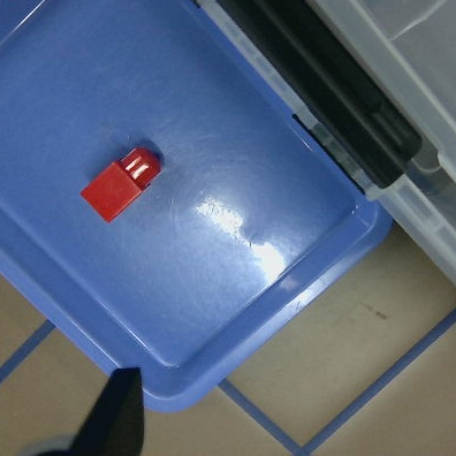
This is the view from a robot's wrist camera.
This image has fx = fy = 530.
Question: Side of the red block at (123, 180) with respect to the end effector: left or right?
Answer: Left

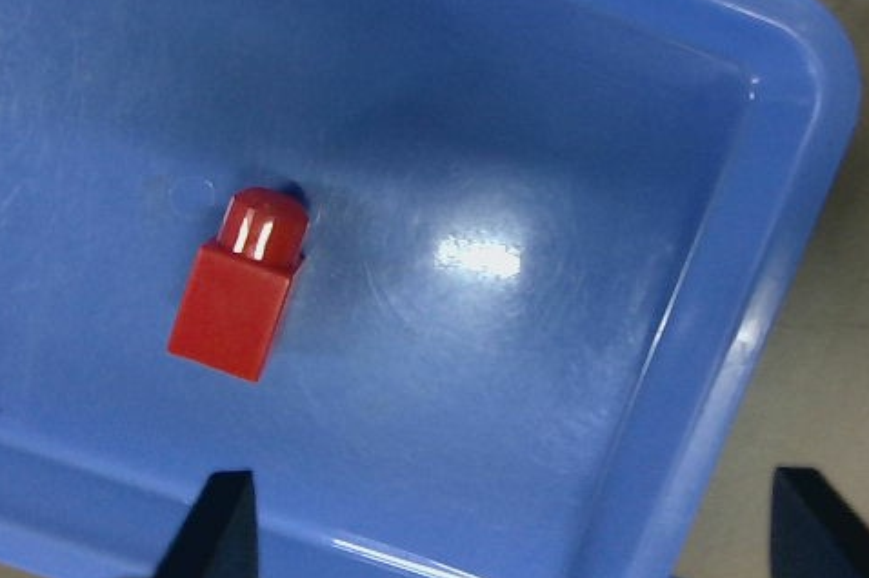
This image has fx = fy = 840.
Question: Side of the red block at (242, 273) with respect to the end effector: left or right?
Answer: Left

